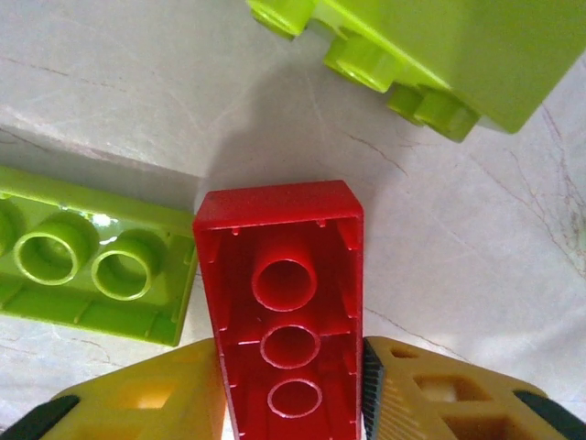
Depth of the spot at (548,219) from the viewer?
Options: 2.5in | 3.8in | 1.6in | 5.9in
3.8in
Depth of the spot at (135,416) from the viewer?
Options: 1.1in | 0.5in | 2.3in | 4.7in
2.3in
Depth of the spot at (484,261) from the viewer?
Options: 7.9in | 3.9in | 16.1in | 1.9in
3.9in
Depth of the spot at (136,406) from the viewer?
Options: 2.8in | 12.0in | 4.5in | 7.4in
2.8in
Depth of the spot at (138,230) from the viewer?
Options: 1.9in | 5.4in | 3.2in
3.2in
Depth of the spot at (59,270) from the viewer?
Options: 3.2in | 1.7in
3.2in
